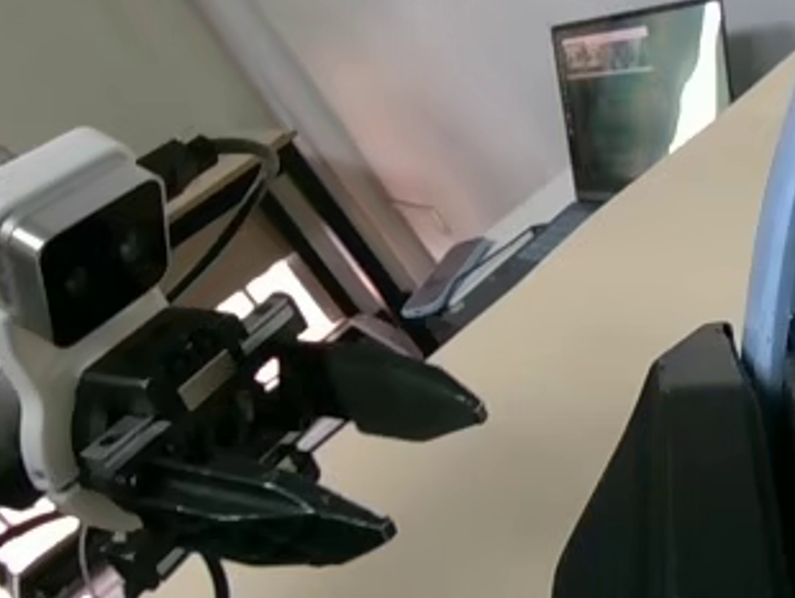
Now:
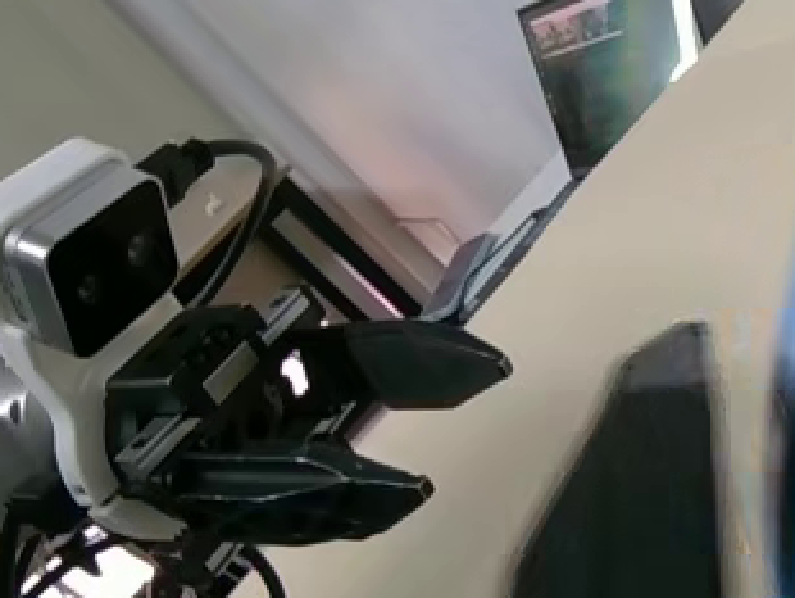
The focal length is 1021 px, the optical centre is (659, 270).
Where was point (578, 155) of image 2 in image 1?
[586, 177]
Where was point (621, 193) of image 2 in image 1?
[631, 235]
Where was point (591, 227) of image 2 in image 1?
[592, 263]
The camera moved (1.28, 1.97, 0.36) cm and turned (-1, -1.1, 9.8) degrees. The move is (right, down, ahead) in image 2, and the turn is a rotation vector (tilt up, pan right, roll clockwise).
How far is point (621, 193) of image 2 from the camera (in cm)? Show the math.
Same point in image 1: (631, 235)
Lens distortion: small
Corrected for the turn = (631, 235) rotated by (1, 1.1, -9.8) degrees = (643, 221)
Shift in y = 221 - 193 = 28 px
Pixels from centre = 221 - 270 = -49 px
Depth = (focal length · move down - pixels from centre · move ahead) / shift = (1021 · 1.97 - (-49) · 0.36) / 28 = (2011.37 - (-17.64)) / 28 = 2029.01 / 28 = 72.5 cm
